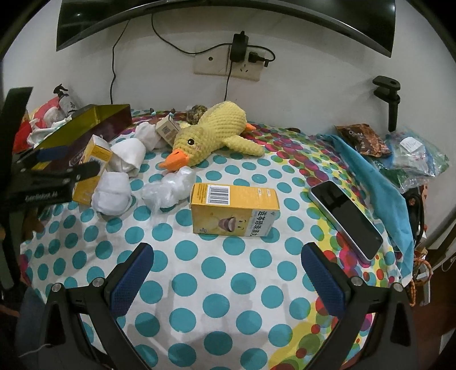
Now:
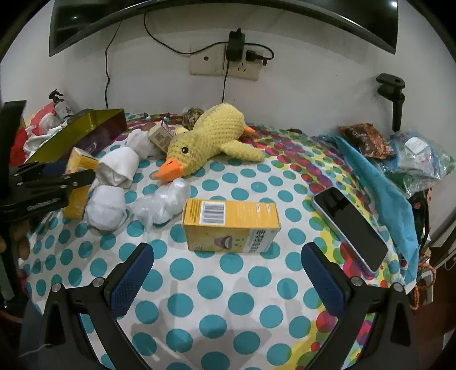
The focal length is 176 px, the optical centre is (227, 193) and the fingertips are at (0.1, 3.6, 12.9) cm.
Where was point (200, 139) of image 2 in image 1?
[205, 132]
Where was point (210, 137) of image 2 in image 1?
[214, 131]
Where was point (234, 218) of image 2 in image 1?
[238, 200]
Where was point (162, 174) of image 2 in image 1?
[168, 163]
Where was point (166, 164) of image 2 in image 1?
[172, 154]
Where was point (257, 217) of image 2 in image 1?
[259, 200]
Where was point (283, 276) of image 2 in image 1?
[283, 259]
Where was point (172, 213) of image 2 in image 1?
[178, 198]
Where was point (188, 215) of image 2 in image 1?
[195, 196]
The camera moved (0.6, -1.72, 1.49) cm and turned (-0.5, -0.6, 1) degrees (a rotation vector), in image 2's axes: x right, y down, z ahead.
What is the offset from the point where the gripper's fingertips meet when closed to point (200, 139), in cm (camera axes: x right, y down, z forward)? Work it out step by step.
Match in image 1: (205, 132)
Lens distortion: small
Corrected for the turn = (205, 132) rotated by (0.5, 0.6, -1) degrees = (206, 131)
Shift in y = 131 - 139 = -8 px, too small to triangulate
Estimated depth ≈ 23.9 cm
Right of the camera ≈ -3.8 cm
Down from the camera ≈ -7.7 cm
From the fingertips = (right, down, depth) - fingertips = (-3.8, -7.7, 23.9) - (0.1, 3.6, 12.9) = (-3.9, -11.3, 11.0) cm
Between the fingers? no
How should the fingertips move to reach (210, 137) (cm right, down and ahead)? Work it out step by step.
Match in image 1: (214, 131)
Lens distortion: small
Corrected for the turn = (214, 131) rotated by (0.5, 0.6, -1) degrees = (215, 130)
Shift in y = 130 - 137 = -7 px, too small to triangulate
Estimated depth ≈ 25.8 cm
Right of the camera ≈ -2.6 cm
Down from the camera ≈ -8.5 cm
From the fingertips = (right, down, depth) - fingertips = (-2.6, -8.5, 25.8) - (0.1, 3.6, 12.9) = (-2.7, -12.1, 12.9) cm
Between the fingers? no
